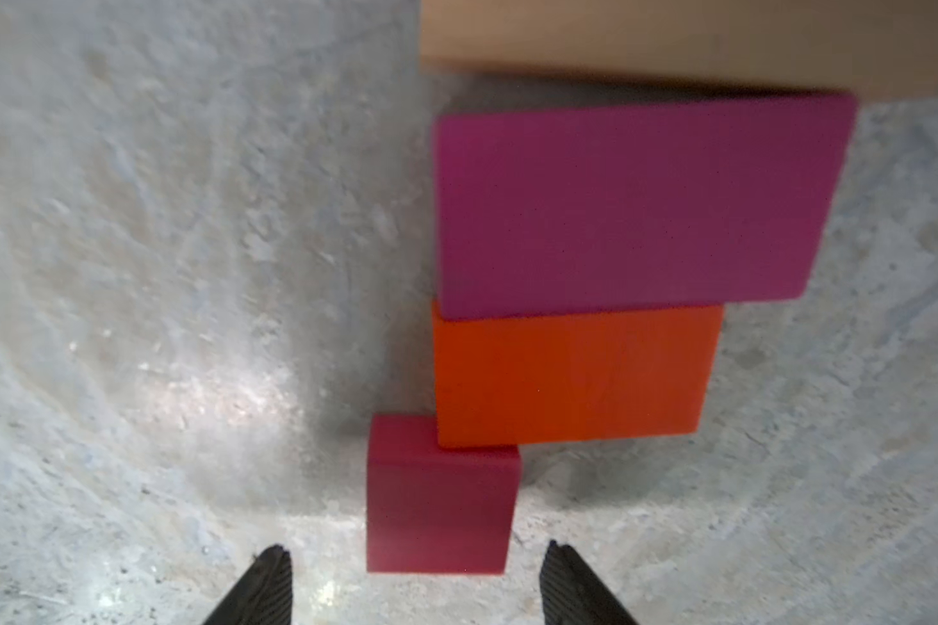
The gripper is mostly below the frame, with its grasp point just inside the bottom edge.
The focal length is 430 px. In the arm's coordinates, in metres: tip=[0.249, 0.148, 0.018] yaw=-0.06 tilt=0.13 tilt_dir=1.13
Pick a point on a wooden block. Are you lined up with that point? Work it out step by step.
Wooden block: pixel (872, 34)
Going straight down, the gripper lands at: (411, 536)
Offset right in the picture ≈ 0.066 m
Offset up in the picture ≈ 0.100 m
Picture right, in the arm's axes = (cos(yaw), sin(yaw)) = (cos(-0.06), sin(-0.06)) = (0.998, -0.060)
Picture up, in the arm's axes = (-sin(yaw), cos(yaw)) = (0.060, 0.998)
Move = offset right × picture right + offset up × picture up = 0.066 × (0.998, -0.060) + 0.100 × (0.060, 0.998) = (0.072, 0.096) m
New position = tip + move = (0.249, 0.148) + (0.072, 0.096) = (0.321, 0.244) m
Distance to move = √(0.072² + 0.096²) = 0.120 m
Lined up (within 0.02 m)? 0.120 ≥ 0.02, so no
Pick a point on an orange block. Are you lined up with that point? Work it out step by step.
Orange block: pixel (578, 376)
Going straight down, the gripper lands at: (411, 536)
Offset right in the picture ≈ 0.029 m
Offset up in the picture ≈ 0.050 m
Picture right, in the arm's axes = (cos(yaw), sin(yaw)) = (cos(-0.06), sin(-0.06)) = (0.998, -0.060)
Picture up, in the arm's axes = (-sin(yaw), cos(yaw)) = (0.060, 0.998)
Move = offset right × picture right + offset up × picture up = 0.029 × (0.998, -0.060) + 0.050 × (0.060, 0.998) = (0.032, 0.048) m
New position = tip + move = (0.249, 0.148) + (0.032, 0.048) = (0.281, 0.196) m
Distance to move = √(0.032² + 0.048²) = 0.058 m
Lined up (within 0.02 m)? 0.058 ≥ 0.02, so no
